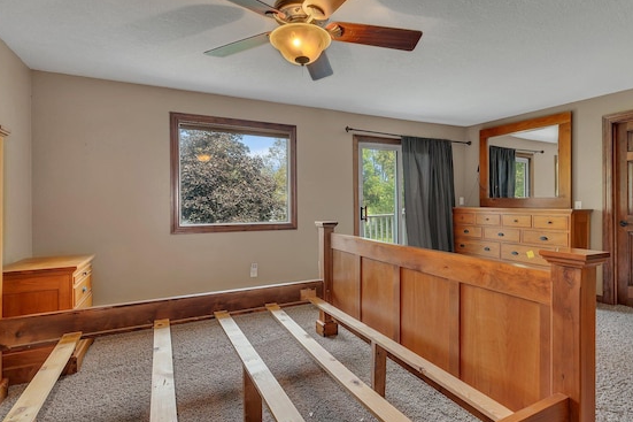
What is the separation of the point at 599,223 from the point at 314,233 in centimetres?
325

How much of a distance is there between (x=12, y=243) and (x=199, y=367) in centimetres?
178

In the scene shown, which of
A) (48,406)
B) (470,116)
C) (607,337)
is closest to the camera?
(48,406)

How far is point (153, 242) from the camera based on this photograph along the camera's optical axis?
11.5 ft

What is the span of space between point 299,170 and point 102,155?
200 cm

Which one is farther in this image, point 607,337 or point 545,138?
point 545,138

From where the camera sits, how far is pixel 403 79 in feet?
10.5

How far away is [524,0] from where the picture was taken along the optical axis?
188 cm

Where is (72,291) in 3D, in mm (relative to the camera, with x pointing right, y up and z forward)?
(-1691, -556, 2450)

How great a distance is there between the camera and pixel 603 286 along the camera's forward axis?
3.63 m

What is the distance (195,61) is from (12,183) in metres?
1.72

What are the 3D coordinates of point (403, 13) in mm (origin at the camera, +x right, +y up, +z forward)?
(548, 1238, 2050)

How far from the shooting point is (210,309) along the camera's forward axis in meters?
2.09

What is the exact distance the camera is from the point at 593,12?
6.44 ft

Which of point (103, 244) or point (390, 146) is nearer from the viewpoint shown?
point (103, 244)

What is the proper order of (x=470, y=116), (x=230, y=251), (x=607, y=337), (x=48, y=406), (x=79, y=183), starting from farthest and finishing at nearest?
(x=470, y=116) → (x=230, y=251) → (x=79, y=183) → (x=607, y=337) → (x=48, y=406)

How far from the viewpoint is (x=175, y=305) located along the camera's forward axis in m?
2.01

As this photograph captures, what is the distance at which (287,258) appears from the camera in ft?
13.4

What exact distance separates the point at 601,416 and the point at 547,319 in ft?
3.45

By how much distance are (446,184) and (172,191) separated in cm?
374

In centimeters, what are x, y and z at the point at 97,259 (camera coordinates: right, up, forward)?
(-206, -45, 330)

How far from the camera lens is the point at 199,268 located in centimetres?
367

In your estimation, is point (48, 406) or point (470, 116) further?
point (470, 116)
